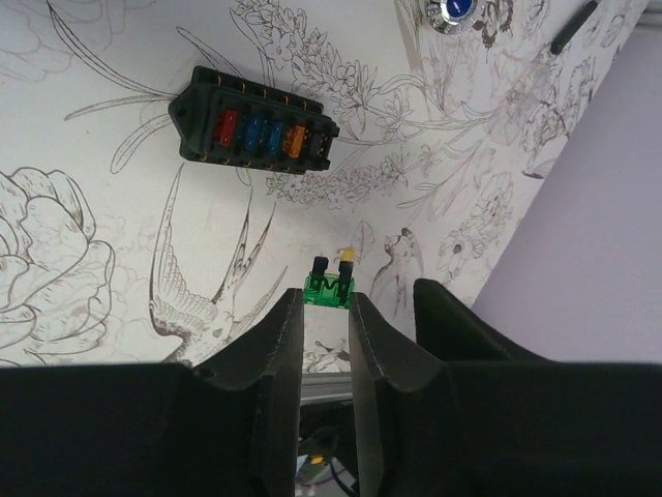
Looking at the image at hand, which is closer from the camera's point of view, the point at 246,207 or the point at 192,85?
the point at 192,85

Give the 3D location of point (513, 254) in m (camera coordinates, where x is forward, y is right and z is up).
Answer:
(0.704, 0.317, -0.007)

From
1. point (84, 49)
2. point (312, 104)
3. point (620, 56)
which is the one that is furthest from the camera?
point (620, 56)

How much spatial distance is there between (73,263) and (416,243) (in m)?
0.34

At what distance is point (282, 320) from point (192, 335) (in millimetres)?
222

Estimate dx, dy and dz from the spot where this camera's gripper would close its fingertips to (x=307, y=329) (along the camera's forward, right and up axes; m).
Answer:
(0.253, -0.017, -0.061)

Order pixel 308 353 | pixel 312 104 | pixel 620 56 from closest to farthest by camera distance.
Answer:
pixel 312 104, pixel 308 353, pixel 620 56

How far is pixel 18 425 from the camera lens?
3.1 cm

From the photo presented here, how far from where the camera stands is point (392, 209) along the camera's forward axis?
1.338ft

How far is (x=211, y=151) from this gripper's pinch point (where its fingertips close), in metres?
0.12

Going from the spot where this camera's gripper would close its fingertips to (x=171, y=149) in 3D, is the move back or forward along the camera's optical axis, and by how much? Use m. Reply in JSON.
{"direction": "forward", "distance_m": 0.084}

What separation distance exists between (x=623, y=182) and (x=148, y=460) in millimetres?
779

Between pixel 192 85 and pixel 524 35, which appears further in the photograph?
pixel 524 35

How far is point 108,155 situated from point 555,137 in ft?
2.04

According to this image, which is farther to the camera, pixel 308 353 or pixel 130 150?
pixel 308 353

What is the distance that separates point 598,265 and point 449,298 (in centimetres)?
55.8

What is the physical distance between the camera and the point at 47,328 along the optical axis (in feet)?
0.76

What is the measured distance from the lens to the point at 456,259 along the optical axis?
564 mm

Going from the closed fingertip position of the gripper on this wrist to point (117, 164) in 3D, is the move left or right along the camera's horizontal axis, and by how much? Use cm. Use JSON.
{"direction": "left", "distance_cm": 11.0}

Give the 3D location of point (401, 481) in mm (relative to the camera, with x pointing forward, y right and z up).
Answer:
(52, 9, -30)

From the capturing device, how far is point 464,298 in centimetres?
65.1

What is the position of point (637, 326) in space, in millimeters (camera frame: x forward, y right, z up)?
(602, 460, -115)

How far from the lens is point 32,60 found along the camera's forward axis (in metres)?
0.18

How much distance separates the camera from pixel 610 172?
2.116 ft

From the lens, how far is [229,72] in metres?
0.24

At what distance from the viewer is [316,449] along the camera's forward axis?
51.4 centimetres
